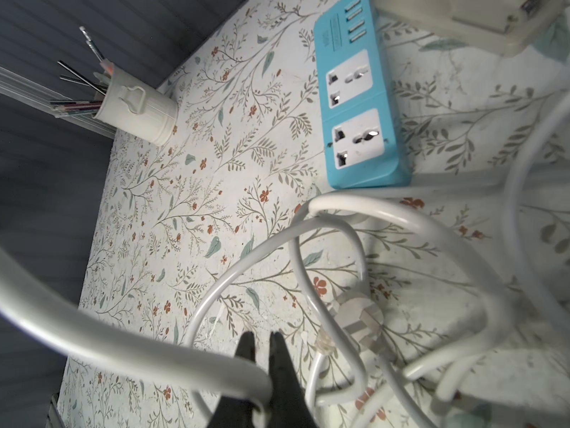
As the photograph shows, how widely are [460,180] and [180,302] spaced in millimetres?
326

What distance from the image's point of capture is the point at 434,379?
5.84 inches

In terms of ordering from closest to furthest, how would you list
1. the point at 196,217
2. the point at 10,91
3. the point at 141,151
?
the point at 196,217 → the point at 141,151 → the point at 10,91

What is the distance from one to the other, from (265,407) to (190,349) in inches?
0.99

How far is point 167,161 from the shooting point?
0.426 metres

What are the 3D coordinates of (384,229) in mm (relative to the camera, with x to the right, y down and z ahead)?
(71, 10, 180)

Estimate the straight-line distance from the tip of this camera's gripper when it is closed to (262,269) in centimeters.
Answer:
14.7

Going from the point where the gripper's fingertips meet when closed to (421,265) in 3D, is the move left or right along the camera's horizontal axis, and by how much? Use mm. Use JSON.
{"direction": "right", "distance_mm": 95}

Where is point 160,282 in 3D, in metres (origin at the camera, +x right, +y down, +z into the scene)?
(-0.195, 0.099, 0.359)

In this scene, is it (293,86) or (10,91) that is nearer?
(293,86)

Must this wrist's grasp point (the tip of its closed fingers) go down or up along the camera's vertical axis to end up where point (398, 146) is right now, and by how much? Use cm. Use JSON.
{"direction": "up", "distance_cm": 9.0}

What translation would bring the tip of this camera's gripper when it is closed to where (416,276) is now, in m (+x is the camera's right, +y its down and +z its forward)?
(0.092, -0.012, 0.068)

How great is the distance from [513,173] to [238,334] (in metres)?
0.242

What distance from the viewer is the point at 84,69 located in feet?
1.763

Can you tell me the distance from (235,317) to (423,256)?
0.184 metres

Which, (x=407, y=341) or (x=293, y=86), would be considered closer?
(x=407, y=341)

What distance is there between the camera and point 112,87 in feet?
1.145

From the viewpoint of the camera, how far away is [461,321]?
0.147 meters

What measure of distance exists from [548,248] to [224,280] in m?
0.169

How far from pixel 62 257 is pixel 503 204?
2.895 ft

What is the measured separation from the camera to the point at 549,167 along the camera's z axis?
0.138 m

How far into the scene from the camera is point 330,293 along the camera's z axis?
195mm

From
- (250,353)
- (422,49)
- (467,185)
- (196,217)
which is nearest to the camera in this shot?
(250,353)

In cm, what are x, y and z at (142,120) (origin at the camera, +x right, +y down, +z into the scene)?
(-24.9, -15.2, 39.5)

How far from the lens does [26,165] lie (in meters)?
0.575

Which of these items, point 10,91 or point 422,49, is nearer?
point 422,49

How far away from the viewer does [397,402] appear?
15.7cm
